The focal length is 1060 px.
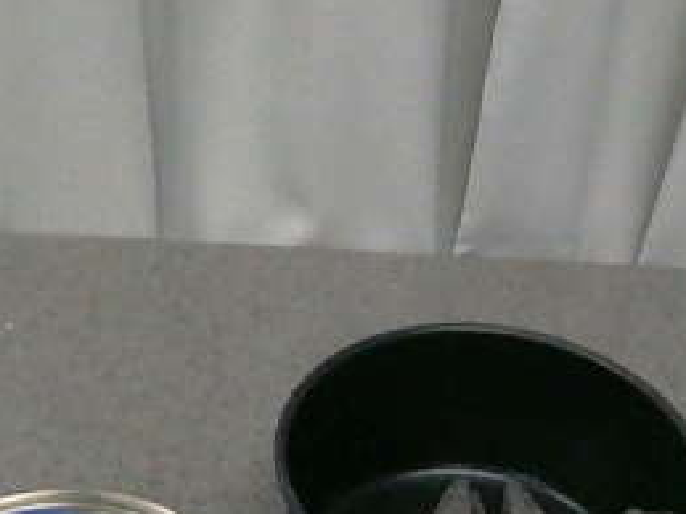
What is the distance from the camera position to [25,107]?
0.666m

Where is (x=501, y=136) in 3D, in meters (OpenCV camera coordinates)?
(0.099, -0.074, 0.656)

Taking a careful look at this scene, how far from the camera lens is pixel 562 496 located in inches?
19.37

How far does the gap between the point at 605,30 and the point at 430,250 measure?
18.2 centimetres

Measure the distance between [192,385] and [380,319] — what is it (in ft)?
0.420

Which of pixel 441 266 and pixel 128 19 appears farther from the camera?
pixel 441 266

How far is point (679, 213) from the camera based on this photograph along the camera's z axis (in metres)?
0.692

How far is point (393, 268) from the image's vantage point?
2.274 feet

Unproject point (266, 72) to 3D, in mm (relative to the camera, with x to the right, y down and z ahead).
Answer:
(-47, -113, 661)

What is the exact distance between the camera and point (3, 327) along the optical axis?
61.6cm

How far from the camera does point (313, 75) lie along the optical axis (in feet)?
2.134

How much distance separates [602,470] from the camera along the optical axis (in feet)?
1.546

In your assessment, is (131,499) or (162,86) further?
(162,86)

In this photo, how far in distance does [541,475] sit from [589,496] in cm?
2.6

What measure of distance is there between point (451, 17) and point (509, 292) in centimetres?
17.6

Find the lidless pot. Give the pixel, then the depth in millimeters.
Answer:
[591,422], 470 millimeters

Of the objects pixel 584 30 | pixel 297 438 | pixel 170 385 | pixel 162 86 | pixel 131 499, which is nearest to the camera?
pixel 297 438

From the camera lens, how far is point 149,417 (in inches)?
21.73
